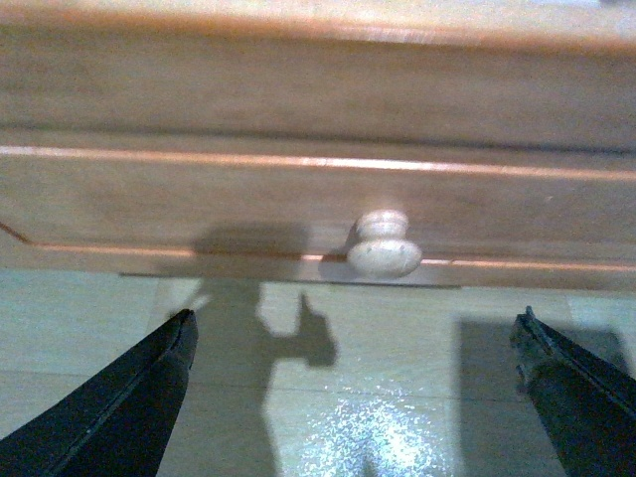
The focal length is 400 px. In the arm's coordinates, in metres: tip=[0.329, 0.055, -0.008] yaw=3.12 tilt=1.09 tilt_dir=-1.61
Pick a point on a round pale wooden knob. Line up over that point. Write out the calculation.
Round pale wooden knob: pixel (385, 245)
Spot straight below the gripper: (308, 449)
Gap right in the image: about 0.011 m
Gap up in the image: about 0.027 m
Image right, in the arm's axes = (cos(yaw), sin(yaw)) = (cos(3.12), sin(3.12)) = (-1.000, 0.022)
Image up, in the arm's axes = (-sin(yaw), cos(yaw)) = (-0.022, -1.000)
Move = gap right * image right + gap up * image up = 0.011 * (-1.000, 0.022) + 0.027 * (-0.022, -1.000) = (-0.012, -0.027) m
New position = tip + move = (0.329, 0.055) + (-0.012, -0.027) = (0.317, 0.028) m
Distance to move = sqrt((-0.012)^2 + (-0.027)^2) = 0.030 m
Already lined up (within 0.02 m)? 0.030 >= 0.02, so no
